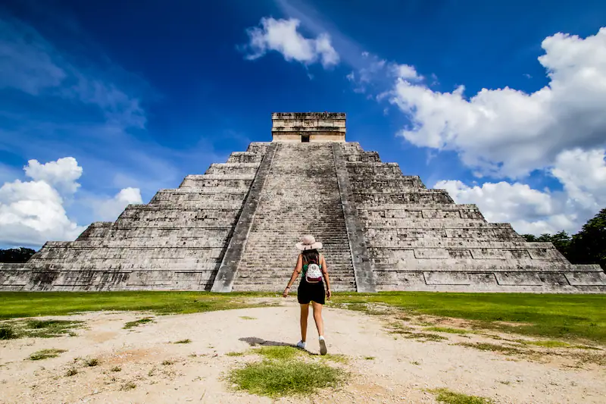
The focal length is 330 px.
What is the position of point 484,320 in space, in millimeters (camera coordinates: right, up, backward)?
(3623, -2360, -6656)

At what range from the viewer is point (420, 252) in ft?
45.0

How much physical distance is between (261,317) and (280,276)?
5.58 meters

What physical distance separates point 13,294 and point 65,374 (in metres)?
11.8

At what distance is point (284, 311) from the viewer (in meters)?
7.23

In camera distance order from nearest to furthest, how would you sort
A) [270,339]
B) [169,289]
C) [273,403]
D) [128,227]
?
1. [273,403]
2. [270,339]
3. [169,289]
4. [128,227]

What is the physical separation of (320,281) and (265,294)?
21.4ft

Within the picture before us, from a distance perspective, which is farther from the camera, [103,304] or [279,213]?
[279,213]

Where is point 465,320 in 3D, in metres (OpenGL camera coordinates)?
(3.24, -2.35, -6.64)

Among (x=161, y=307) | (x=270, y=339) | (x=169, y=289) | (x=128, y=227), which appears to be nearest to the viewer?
(x=270, y=339)

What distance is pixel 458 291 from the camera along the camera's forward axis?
1248 cm

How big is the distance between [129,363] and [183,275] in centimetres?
991

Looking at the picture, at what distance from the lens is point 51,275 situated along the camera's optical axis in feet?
44.1

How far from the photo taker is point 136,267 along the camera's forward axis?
13523mm

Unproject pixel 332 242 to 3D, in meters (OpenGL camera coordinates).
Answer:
(1.20, -1.66, -13.74)

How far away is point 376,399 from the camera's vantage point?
280 centimetres

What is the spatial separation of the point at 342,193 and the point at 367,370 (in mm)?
13958

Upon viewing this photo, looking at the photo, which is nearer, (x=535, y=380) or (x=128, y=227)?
(x=535, y=380)

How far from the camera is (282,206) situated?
1628 cm

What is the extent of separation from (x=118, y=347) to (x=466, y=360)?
4338mm

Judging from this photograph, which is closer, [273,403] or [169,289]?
[273,403]

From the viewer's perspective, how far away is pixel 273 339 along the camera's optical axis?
4812 mm

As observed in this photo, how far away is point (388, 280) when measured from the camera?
1261cm
